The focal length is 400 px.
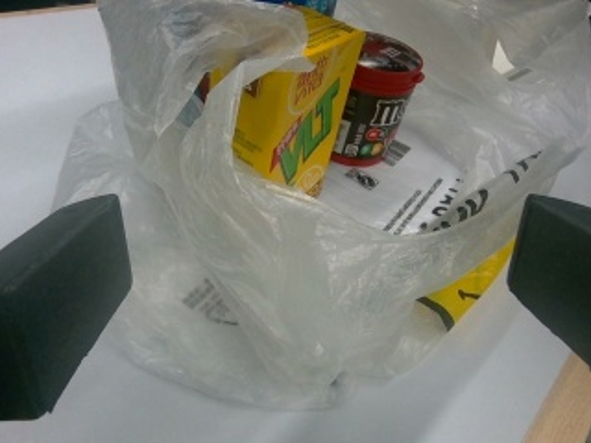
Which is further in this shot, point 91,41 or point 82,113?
point 91,41

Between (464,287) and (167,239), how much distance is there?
16.3cm

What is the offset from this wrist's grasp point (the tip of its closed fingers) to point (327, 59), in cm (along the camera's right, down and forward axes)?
(0.5, -7.4, 6.6)

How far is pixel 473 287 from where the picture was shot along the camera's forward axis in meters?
0.216

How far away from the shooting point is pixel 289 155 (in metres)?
0.197

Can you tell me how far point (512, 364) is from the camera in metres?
0.203

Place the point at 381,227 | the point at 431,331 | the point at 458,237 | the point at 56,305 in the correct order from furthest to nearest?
the point at 381,227
the point at 431,331
the point at 458,237
the point at 56,305

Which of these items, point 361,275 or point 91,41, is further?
point 91,41

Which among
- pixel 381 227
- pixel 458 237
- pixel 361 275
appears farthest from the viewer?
pixel 381 227

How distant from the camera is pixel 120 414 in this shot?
0.517ft

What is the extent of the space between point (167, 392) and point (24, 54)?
0.328 meters

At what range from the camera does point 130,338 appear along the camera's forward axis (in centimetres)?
18.1

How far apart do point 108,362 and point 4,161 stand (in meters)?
0.159

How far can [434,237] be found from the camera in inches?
6.17

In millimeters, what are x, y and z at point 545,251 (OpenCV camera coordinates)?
(49, 6, 78)

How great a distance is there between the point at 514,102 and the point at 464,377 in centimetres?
22.3

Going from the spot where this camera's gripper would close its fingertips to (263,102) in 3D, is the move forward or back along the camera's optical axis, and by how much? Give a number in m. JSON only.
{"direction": "forward", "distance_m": 0.058}

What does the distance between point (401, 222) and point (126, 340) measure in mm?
176

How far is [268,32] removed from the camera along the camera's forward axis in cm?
13.6

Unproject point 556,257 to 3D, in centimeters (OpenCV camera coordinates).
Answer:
(4.9, 0.7, 7.5)

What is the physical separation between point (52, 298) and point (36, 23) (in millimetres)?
438

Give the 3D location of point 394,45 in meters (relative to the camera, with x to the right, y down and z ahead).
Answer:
(0.066, -0.119, 0.269)

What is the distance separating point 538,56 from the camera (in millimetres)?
288

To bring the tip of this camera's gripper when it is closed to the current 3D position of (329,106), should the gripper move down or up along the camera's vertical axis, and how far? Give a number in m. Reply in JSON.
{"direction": "up", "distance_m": 0.061}

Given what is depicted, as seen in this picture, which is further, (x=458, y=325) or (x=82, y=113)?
(x=82, y=113)

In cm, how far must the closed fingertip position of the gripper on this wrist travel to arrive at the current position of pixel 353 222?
3.1

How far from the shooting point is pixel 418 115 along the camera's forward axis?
0.339m
